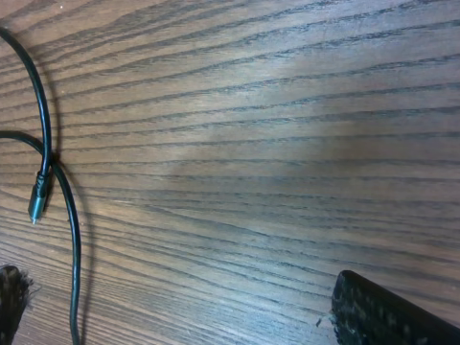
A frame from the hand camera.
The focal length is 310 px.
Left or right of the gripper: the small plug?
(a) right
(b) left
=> (b)
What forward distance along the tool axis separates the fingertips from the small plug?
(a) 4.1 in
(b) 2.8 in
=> (a)
